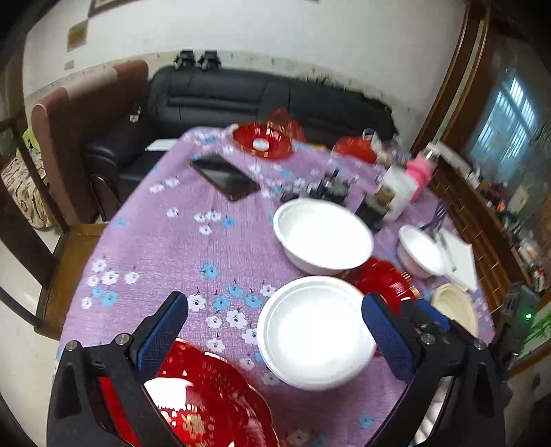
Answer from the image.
Camera-to-spot at (182, 97) range?
Options: 1692 mm | 681 mm | 1074 mm
-> 1074 mm
Let me know the depth of the spot at (335, 128).
Options: 2711 mm | 1277 mm
-> 1277 mm
Who's closer to the camera, the spot at (407, 120) or the spot at (314, 176)?
Options: the spot at (314, 176) | the spot at (407, 120)
-> the spot at (314, 176)
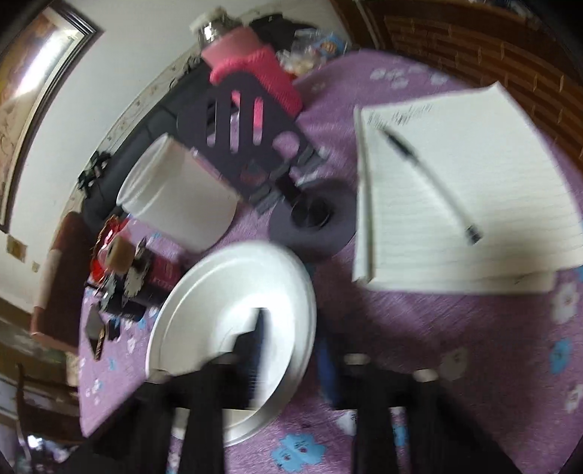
Camera-to-spot at (113, 293) range?
Options: 220 mm | 109 mm
-> 220 mm
Let me know the depth of the spot at (340, 277).
Options: 154 mm | 316 mm
-> 154 mm
Who's closer to the camera, the spot at (318, 225) or the spot at (316, 376)?
Options: the spot at (316, 376) | the spot at (318, 225)
-> the spot at (316, 376)
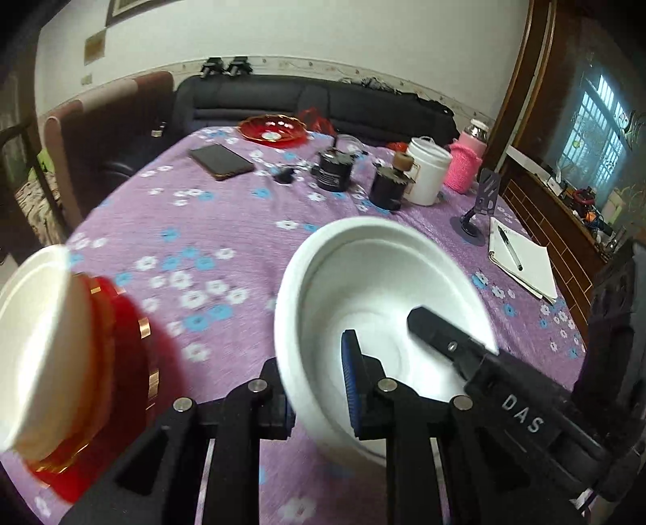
Camera-to-spot at (290, 68) range?
Options: 1155 mm | 374 mm | 545 mm | 793 mm
-> 1155 mm
Let me know the depth of the spot at (130, 182).
Options: 323 mm | 78 mm | 159 mm | 39 mm
-> 323 mm
Who's closer to the camera, the spot at (156, 357) or the spot at (326, 381)?
Options: the spot at (326, 381) | the spot at (156, 357)
-> the spot at (326, 381)
